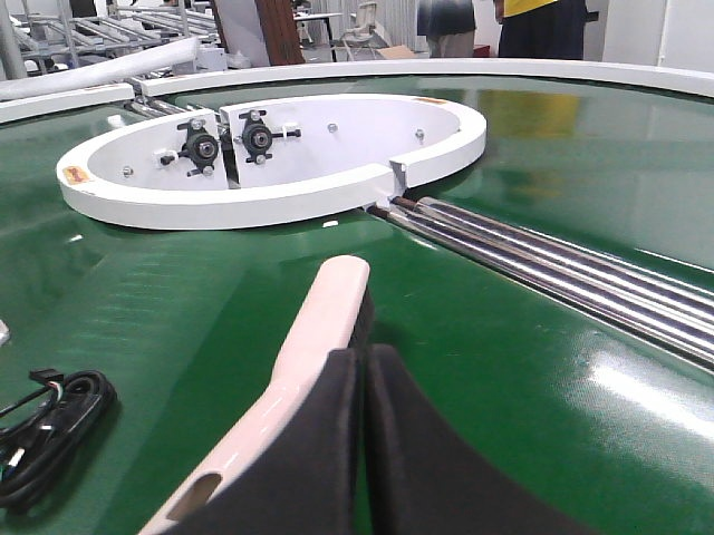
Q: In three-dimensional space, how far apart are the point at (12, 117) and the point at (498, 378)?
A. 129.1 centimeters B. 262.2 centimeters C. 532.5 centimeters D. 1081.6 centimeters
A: A
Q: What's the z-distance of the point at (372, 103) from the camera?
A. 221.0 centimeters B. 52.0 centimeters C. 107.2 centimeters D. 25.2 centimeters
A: C
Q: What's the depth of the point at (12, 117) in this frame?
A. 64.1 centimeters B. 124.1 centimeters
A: B
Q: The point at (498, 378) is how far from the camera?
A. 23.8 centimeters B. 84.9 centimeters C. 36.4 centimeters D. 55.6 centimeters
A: C
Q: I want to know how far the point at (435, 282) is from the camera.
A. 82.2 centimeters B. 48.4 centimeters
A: B
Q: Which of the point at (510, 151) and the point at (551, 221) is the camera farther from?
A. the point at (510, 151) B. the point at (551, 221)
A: A
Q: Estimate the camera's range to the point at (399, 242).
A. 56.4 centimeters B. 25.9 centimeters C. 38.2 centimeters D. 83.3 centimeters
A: A
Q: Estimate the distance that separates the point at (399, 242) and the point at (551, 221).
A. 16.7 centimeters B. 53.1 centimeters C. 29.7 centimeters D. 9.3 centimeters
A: A
